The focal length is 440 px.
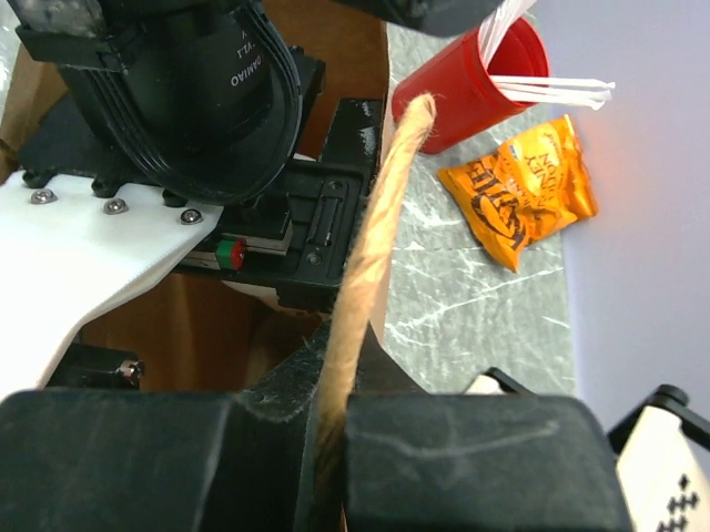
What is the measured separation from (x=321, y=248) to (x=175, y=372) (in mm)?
180

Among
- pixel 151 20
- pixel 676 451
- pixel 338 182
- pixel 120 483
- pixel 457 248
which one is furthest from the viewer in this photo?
pixel 457 248

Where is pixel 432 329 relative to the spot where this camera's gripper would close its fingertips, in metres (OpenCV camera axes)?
(0.091, 0.064, 0.397)

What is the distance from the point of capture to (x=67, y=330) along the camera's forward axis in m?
0.09

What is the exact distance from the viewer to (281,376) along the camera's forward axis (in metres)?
0.09

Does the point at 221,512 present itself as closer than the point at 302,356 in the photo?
Yes

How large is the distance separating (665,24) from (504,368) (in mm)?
500

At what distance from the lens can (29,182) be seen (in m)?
0.12

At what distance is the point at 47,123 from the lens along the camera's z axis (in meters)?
0.13

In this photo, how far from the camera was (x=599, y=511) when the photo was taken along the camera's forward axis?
0.03 meters

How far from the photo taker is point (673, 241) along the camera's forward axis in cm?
56.5

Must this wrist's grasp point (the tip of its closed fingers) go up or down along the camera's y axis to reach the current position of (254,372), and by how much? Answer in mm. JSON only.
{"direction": "down", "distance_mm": 74}

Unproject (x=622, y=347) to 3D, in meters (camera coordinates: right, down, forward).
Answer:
(0.375, 0.121, 0.625)

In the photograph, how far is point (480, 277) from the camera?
1.957ft

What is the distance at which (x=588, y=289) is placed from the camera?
2.195 feet

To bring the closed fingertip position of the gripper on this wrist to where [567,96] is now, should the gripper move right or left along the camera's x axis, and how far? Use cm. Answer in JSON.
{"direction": "right", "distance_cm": 20.2}

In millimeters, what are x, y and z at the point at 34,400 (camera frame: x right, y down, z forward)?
(-26, 11, 34)

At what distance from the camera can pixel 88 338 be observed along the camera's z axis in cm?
18.9

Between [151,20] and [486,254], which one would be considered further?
[486,254]

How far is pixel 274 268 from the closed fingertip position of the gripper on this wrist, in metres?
0.04

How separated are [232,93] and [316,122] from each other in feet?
0.39

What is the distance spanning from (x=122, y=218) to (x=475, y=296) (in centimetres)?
52.4

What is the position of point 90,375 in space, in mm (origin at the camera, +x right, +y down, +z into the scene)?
(-58, 24, 92)

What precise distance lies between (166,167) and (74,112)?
45 mm

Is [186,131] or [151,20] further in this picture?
[186,131]

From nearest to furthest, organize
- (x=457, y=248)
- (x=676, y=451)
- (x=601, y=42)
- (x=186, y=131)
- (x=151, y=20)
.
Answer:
(x=151, y=20), (x=186, y=131), (x=676, y=451), (x=457, y=248), (x=601, y=42)

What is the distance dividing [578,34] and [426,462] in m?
0.81
